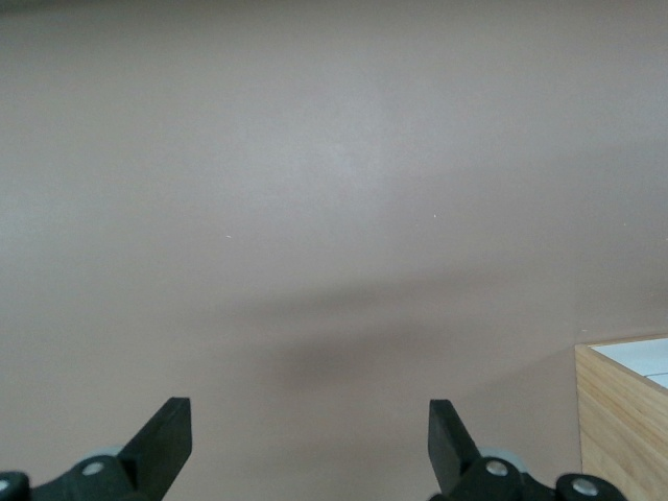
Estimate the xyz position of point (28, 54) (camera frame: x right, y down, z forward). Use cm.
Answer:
(-39.1, -25.4, 50.9)

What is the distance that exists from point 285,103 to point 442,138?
206 mm

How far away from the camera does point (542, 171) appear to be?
0.527m

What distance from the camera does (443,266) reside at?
54.2 cm

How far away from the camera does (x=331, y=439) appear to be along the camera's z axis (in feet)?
1.862

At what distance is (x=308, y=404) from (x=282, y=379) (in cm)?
5.1

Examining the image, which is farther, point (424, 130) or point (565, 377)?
point (565, 377)

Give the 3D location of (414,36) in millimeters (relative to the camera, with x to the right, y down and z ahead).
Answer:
(98, -276, 507)

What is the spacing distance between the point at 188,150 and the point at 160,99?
0.073 meters

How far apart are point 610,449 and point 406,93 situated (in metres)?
0.518

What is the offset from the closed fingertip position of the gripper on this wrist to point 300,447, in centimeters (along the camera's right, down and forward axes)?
(-4.2, 20.9, 40.4)

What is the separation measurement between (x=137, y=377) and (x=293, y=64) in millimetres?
470

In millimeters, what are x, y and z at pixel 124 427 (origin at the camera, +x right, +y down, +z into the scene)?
(-300, 243, 566)

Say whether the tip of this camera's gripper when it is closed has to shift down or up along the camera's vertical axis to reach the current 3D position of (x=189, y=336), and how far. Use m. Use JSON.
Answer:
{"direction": "down", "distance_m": 0.049}

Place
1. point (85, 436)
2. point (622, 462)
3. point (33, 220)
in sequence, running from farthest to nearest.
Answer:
point (85, 436), point (33, 220), point (622, 462)

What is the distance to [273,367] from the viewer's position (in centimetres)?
55.6

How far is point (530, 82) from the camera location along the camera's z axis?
1.684 feet

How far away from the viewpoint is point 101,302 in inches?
21.48

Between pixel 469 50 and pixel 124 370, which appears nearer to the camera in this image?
pixel 469 50

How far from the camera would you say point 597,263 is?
54.2 centimetres

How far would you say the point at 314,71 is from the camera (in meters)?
0.512

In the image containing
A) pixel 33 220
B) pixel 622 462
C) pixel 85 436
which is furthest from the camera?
pixel 85 436

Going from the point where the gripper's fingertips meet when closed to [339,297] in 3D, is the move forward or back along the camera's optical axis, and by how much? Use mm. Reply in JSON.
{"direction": "forward", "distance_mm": 382}

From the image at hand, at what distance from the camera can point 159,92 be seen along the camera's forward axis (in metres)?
0.514

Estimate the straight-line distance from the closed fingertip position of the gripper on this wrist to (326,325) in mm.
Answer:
387

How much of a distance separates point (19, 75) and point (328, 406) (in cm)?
59.1
